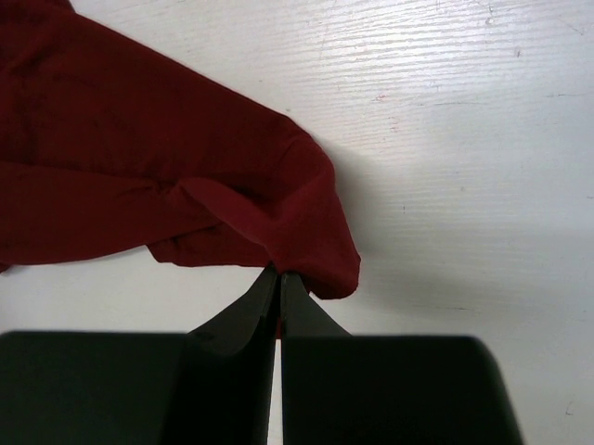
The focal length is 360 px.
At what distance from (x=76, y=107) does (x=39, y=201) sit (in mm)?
105

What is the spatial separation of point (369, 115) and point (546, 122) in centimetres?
10.0

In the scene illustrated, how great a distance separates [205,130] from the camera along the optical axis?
279 millimetres

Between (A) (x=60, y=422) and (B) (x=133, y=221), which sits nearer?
(A) (x=60, y=422)

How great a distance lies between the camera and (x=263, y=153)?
0.885 ft

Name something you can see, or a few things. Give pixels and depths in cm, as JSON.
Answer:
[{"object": "maroon shirt", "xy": [140, 167], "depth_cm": 31.0}]

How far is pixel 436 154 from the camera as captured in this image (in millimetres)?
227

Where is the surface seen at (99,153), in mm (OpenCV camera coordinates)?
(-177, -67, 323)

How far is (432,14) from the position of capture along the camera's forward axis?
0.692 feet

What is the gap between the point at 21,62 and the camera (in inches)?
12.77

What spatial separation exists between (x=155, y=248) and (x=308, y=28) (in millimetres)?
218

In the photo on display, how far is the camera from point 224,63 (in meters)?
0.27

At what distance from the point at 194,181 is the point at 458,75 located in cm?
20.0

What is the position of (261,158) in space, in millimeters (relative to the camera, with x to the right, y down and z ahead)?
(-27, -52, 271)

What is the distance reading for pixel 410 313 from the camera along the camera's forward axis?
25.7cm

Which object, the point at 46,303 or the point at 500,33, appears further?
the point at 46,303

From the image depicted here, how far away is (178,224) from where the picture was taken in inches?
12.02

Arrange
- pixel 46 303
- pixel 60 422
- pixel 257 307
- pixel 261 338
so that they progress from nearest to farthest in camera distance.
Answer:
pixel 60 422
pixel 261 338
pixel 257 307
pixel 46 303
